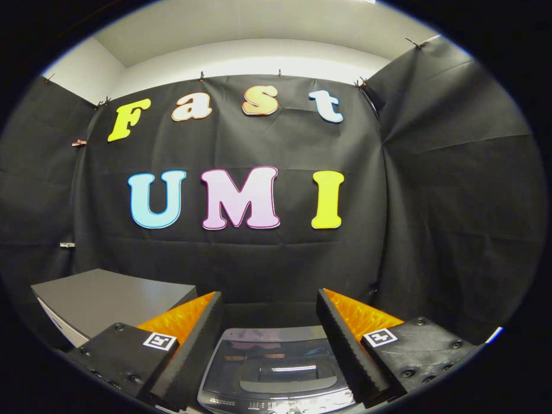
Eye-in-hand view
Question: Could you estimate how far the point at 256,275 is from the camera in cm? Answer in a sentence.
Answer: The point at 256,275 appears at a camera distance of 84.5 centimetres.

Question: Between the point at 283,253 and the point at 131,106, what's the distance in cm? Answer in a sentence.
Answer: The straight-line distance between the point at 283,253 and the point at 131,106 is 139.8 centimetres.

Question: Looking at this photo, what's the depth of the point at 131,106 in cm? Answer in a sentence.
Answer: The z-distance from the camera to the point at 131,106 is 82.6 centimetres.

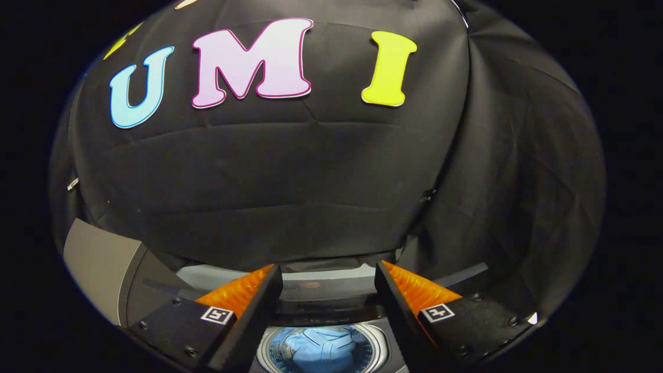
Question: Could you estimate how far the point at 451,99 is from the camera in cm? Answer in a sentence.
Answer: The point at 451,99 appears at a camera distance of 53.9 centimetres.

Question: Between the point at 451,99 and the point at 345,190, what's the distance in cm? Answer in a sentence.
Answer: The straight-line distance between the point at 451,99 and the point at 345,190 is 57.0 centimetres.

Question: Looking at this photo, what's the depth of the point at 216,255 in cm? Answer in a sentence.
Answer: The z-distance from the camera to the point at 216,255 is 76.8 centimetres.

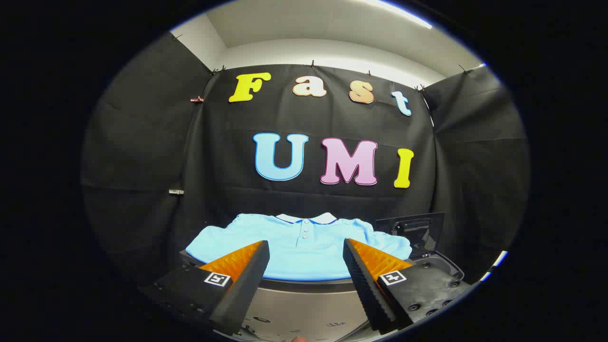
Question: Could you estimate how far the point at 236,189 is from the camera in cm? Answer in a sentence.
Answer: The point at 236,189 appears at a camera distance of 88.0 centimetres.

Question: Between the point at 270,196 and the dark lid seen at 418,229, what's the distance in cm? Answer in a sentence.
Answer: The straight-line distance between the point at 270,196 and the dark lid seen at 418,229 is 78.1 centimetres.

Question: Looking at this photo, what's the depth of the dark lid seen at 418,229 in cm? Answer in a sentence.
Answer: The z-distance from the camera to the dark lid seen at 418,229 is 46.3 centimetres.

